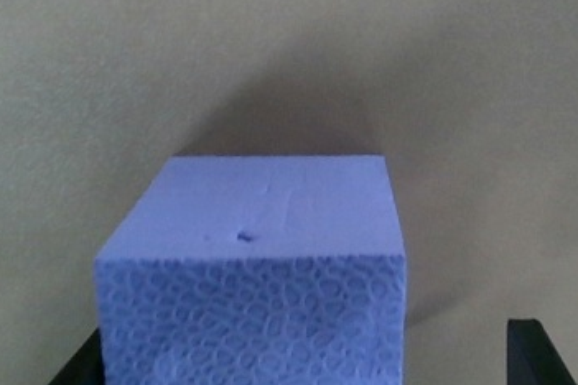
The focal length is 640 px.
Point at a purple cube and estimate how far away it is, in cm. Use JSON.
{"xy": [251, 278], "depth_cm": 11.3}
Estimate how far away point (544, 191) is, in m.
0.18
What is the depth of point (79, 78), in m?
0.17
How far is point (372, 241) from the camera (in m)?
0.12
